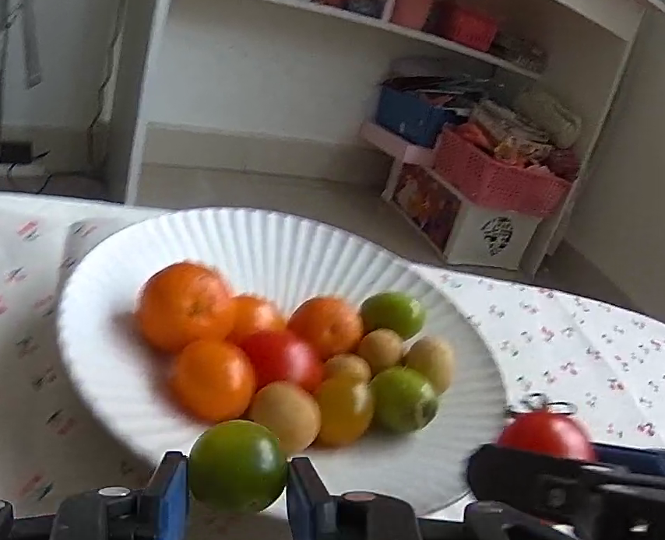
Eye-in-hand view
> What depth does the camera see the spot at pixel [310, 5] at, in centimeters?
About 103.0 centimeters.
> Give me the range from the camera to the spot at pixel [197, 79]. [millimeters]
About 1223 millimeters.
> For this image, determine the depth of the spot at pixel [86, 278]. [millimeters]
About 241 millimeters.
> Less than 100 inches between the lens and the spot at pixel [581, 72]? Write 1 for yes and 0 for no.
1
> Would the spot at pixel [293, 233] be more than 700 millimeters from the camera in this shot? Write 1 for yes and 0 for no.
0
